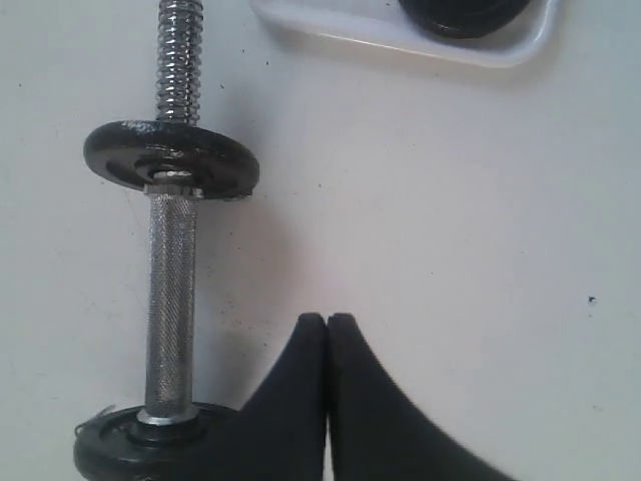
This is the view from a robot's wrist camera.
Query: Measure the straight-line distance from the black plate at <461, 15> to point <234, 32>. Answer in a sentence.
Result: Measured point to point, the black plate at <461, 15> and point <234, 32> are 14.5 centimeters apart.
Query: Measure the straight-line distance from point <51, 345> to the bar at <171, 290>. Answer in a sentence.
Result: Measured point to point, point <51, 345> and the bar at <171, 290> are 13.1 centimeters apart.
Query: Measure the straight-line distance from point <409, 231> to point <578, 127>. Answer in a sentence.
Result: Measured point to point, point <409, 231> and point <578, 127> are 12.0 centimeters apart.
